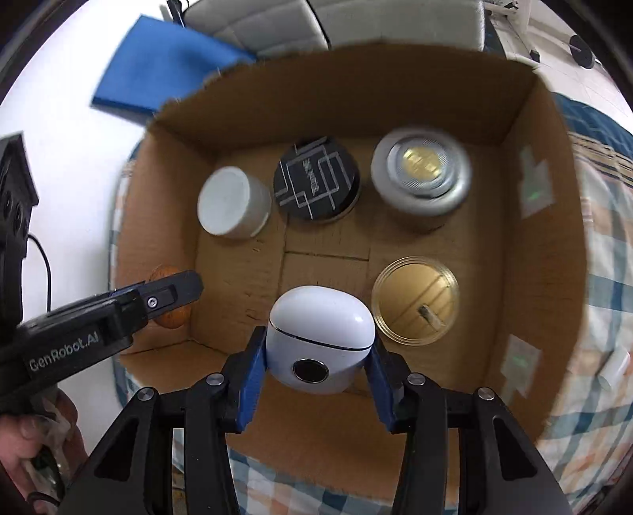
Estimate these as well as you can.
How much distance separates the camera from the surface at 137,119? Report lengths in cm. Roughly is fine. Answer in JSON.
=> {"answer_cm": 42}
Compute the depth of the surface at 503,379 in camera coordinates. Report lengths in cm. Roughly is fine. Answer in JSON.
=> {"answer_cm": 12}
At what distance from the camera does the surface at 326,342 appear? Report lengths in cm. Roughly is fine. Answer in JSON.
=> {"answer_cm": 10}
